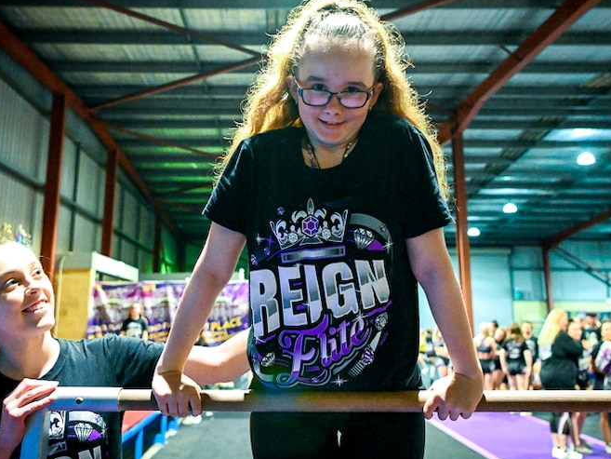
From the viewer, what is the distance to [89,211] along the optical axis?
1030cm

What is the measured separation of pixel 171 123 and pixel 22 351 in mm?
8841

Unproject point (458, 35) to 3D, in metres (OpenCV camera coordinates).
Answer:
(1.97, -2.50, 7.12)

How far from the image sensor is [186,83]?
7.28 meters

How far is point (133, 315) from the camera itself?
708 cm

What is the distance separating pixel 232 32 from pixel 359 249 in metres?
6.50

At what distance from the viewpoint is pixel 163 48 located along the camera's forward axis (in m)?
7.41

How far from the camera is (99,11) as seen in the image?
21.4ft

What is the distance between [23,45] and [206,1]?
2.64m

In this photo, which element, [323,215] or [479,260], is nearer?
[323,215]

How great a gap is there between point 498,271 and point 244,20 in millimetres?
13841

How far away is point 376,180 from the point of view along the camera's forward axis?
45.8 inches

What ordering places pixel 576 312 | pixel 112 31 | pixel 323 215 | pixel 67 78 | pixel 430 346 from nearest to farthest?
pixel 323 215, pixel 112 31, pixel 67 78, pixel 430 346, pixel 576 312

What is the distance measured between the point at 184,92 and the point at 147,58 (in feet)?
3.44

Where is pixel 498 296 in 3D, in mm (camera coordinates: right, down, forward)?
(6110, 2123, 17745)

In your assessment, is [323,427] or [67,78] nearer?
[323,427]

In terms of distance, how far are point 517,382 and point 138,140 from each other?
26.3 feet

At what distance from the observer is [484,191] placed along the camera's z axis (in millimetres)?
13724

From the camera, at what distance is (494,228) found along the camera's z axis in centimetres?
1716

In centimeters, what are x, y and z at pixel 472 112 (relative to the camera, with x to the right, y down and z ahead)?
(261, -183, 865)

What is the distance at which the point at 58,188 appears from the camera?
25.1 ft

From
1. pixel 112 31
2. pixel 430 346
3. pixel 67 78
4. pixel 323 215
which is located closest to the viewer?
pixel 323 215
